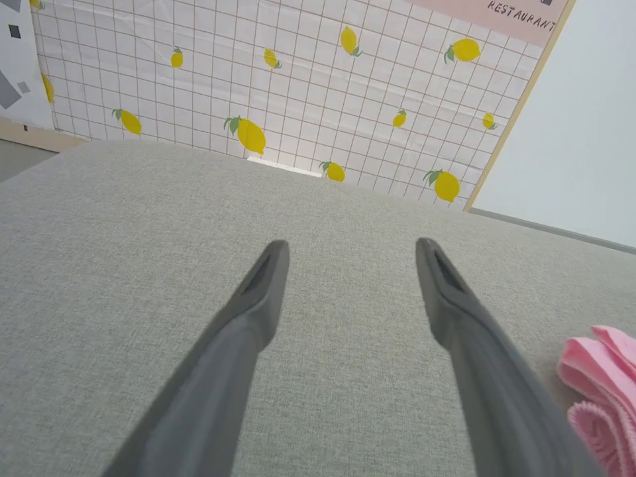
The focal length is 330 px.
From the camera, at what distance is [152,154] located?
1.331 ft

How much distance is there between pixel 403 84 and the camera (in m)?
0.794

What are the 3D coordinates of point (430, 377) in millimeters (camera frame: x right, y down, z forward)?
(73, 91, 210)

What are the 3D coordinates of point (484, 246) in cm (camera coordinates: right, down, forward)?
(19.3, 0.9, 36.5)

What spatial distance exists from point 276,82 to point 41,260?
2.372ft

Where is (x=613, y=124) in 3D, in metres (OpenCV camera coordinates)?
(0.944, -0.363, 0.939)

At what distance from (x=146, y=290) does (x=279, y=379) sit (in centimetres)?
11.1

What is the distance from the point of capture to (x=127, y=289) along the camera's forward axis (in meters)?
0.227

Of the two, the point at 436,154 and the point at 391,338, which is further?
the point at 436,154

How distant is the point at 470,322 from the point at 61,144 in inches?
48.56

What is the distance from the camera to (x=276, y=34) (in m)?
0.758

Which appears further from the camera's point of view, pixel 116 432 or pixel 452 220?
pixel 452 220

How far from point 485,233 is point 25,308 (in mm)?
438

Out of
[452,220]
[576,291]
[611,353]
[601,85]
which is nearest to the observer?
[611,353]

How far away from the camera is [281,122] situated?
87.9 cm

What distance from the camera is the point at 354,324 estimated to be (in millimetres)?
234

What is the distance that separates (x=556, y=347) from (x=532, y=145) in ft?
3.252

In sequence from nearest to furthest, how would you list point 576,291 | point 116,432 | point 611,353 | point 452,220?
point 116,432
point 611,353
point 576,291
point 452,220

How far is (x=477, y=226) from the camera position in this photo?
0.409m

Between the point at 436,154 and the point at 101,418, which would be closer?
the point at 101,418

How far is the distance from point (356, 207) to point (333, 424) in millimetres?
243

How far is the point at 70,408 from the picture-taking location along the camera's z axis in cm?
16.5

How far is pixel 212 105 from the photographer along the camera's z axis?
87.0cm
